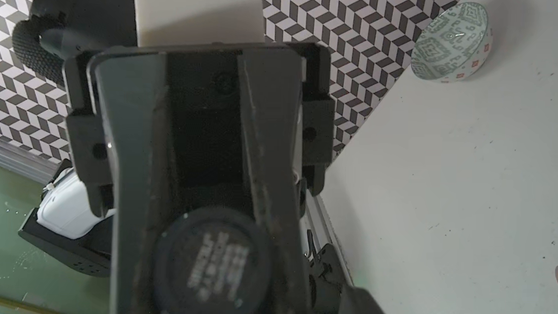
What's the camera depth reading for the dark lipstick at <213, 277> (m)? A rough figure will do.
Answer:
0.06 metres
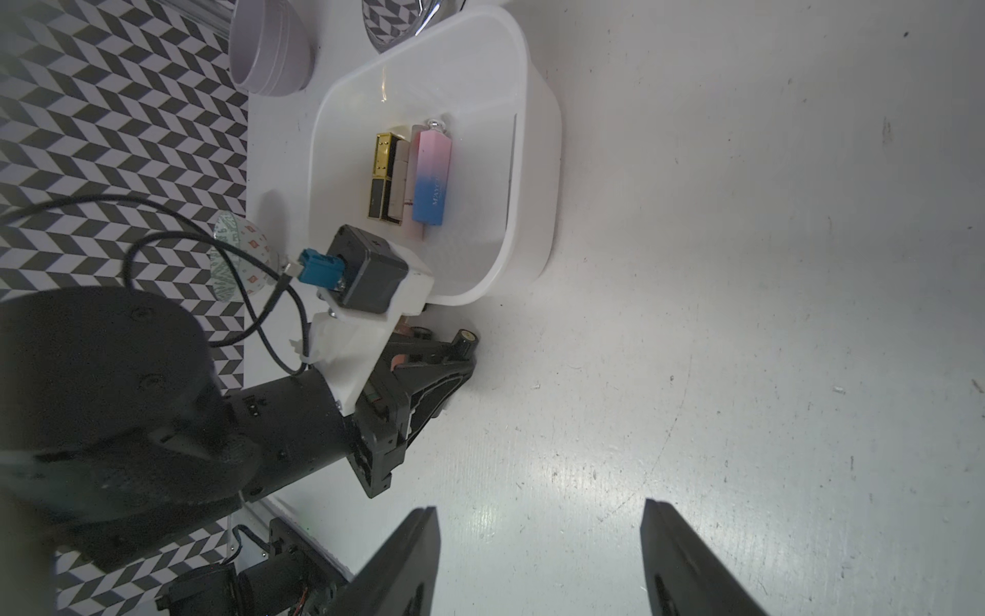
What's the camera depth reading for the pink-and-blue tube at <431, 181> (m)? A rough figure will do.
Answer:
0.29 metres
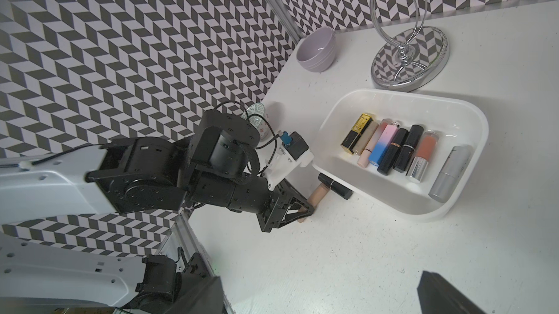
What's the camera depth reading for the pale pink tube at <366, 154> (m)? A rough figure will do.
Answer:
0.37 metres
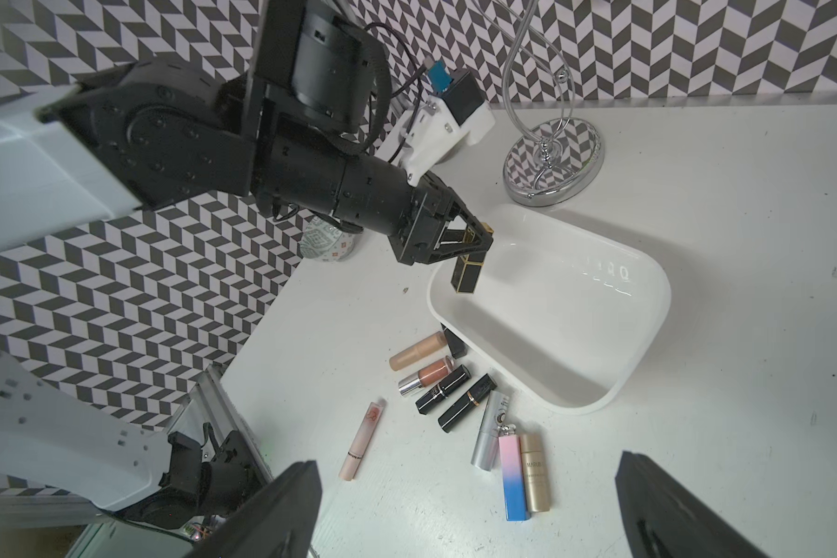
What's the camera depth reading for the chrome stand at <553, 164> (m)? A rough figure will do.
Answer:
0.45 metres
